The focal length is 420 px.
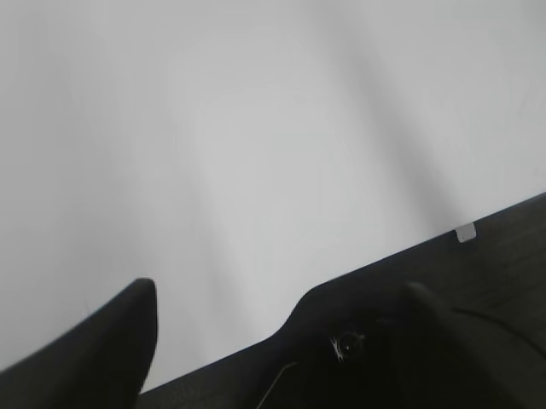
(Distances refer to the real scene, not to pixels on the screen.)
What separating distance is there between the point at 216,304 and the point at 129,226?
0.107 meters

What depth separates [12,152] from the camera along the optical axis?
398 millimetres

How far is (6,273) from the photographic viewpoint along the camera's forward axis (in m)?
0.358

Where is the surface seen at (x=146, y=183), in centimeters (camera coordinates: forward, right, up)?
(40.2, -12.1, 0.7)

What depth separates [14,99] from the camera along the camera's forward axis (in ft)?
1.370

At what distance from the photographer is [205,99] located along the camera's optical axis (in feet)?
1.454

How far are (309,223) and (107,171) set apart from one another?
0.652ft

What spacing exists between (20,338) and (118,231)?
0.366 feet

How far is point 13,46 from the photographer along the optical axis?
0.439 meters

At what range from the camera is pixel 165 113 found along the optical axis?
432 millimetres

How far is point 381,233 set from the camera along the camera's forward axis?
0.410 meters

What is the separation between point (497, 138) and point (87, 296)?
1.461ft

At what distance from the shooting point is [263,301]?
1.224 ft

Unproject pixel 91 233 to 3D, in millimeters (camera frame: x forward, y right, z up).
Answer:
(379, -162, -38)

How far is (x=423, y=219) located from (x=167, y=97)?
0.951 ft

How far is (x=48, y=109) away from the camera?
0.418m

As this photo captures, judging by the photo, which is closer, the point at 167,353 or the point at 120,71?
the point at 167,353

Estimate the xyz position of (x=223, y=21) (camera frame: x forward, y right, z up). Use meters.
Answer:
(0.483, -0.057, 0.194)

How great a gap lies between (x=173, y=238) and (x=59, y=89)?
196mm

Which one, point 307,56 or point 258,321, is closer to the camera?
point 258,321
